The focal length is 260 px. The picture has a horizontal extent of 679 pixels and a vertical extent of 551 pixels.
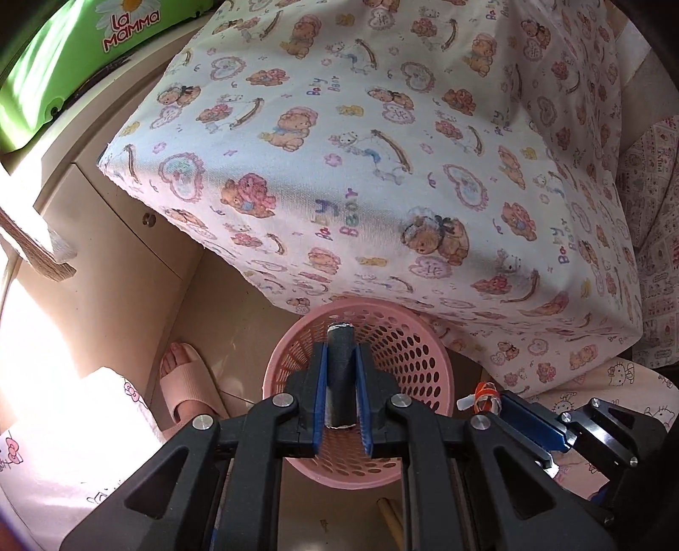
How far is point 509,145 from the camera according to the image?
0.566 ft

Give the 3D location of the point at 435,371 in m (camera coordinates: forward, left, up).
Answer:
(0.329, -0.136, -0.122)

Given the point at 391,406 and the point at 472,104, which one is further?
the point at 472,104

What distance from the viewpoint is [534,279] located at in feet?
0.410

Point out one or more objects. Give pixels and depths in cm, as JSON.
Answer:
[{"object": "teddy-print cloth", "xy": [382, 177], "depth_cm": 12.7}, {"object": "pink basket", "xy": [417, 360], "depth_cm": 36.6}, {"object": "bear-print cloth", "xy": [382, 148], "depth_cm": 13.7}, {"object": "dark tube", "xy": [340, 373], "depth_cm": 11.1}, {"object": "pink slipper", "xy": [186, 382], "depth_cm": 38.3}]

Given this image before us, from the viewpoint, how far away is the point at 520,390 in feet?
0.986

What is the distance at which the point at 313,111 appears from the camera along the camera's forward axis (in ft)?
0.467

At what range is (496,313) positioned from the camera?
19.2cm

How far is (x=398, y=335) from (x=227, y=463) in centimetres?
33.7

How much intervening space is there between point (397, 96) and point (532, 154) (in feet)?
0.444

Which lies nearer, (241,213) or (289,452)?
(289,452)

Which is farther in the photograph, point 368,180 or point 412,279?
point 412,279

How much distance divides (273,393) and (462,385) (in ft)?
1.401

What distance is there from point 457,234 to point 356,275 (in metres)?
0.085

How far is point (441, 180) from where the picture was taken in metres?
0.134

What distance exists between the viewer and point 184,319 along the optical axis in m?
0.477

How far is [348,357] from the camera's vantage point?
0.376 ft

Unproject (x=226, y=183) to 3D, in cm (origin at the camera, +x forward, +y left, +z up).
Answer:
(11.7, 5.6, 5.0)
